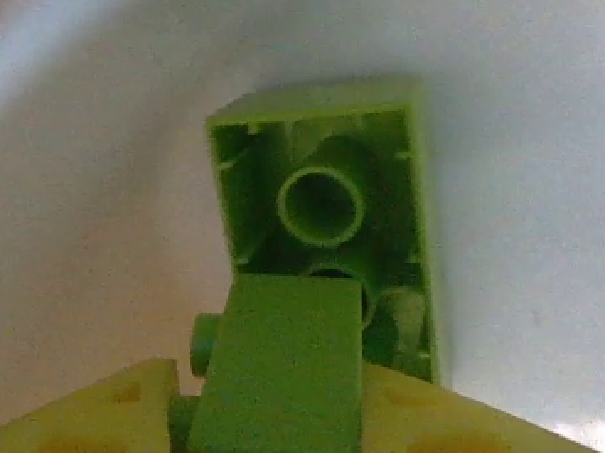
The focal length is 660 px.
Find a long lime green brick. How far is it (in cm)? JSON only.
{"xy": [273, 443], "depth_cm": 7.0}
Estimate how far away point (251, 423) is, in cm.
7.2
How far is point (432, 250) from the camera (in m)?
0.101
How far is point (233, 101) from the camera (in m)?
0.115
